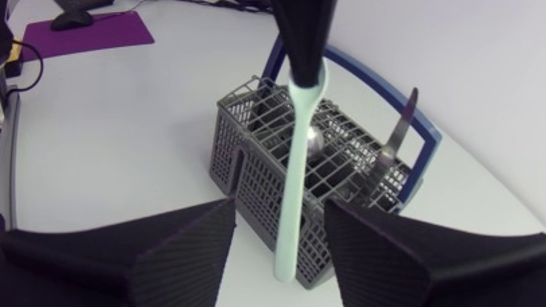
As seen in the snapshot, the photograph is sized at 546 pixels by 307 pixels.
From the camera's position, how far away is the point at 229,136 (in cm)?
35.1

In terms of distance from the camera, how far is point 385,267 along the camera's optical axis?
0.070 meters

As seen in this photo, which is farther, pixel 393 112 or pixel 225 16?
pixel 225 16

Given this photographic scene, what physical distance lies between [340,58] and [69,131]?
40.6 centimetres

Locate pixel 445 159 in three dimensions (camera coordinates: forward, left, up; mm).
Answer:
(607, -385, -21)

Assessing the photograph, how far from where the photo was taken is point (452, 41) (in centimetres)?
63.3

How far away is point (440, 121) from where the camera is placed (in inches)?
28.48

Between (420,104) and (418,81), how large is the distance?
6.3cm

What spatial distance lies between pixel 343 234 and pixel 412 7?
31.72 inches

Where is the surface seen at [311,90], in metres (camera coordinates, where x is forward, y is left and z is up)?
(0.182, -0.023, 0.038)

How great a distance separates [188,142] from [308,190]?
24.7 cm

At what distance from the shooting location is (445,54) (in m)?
0.660

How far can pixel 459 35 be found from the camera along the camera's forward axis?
0.615m

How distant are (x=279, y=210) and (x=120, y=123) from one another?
29.9cm

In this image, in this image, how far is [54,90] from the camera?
1.482 ft

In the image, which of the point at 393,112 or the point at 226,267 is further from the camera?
the point at 393,112

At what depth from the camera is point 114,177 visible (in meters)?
0.370

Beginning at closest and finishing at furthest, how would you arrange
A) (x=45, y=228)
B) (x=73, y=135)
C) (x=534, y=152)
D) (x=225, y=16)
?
1. (x=45, y=228)
2. (x=73, y=135)
3. (x=534, y=152)
4. (x=225, y=16)

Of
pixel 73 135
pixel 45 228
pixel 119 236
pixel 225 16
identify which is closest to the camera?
pixel 119 236

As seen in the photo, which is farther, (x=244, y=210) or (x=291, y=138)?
(x=244, y=210)

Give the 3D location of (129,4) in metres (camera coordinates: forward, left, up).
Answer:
(0.835, 0.476, 0.473)

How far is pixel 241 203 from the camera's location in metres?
0.376

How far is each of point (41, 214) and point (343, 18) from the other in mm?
939
